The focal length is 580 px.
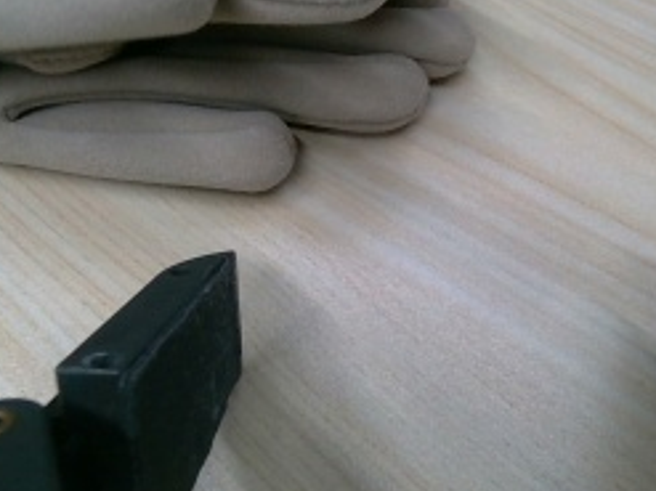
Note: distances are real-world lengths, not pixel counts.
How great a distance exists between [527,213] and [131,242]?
82mm

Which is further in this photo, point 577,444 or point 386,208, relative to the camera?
point 386,208

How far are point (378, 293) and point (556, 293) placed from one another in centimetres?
3.5

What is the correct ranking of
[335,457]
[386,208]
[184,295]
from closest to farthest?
[184,295], [335,457], [386,208]

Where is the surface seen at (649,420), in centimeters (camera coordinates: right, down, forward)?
(5.6, 3.1, 9.5)

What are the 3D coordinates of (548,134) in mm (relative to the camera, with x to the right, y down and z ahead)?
(50, -25, 126)

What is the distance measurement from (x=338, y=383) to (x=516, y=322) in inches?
1.38

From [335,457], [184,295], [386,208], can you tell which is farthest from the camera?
[386,208]

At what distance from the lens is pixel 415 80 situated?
0.420 feet

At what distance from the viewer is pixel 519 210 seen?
11.7 cm

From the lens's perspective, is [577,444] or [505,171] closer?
[577,444]

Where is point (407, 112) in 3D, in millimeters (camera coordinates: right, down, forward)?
(18, -30, 128)

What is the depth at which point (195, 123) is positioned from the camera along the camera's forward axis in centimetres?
12.5

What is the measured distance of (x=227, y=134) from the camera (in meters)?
0.12

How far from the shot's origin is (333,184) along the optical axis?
125 mm

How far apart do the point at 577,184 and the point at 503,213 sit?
0.060 feet

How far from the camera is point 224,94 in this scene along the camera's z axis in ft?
0.41

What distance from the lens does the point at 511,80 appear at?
13.5 cm

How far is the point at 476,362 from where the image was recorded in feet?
0.34

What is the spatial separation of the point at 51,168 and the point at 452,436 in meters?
0.10

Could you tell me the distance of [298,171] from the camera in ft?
0.42

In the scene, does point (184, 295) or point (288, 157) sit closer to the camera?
point (184, 295)

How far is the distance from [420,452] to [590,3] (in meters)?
0.12
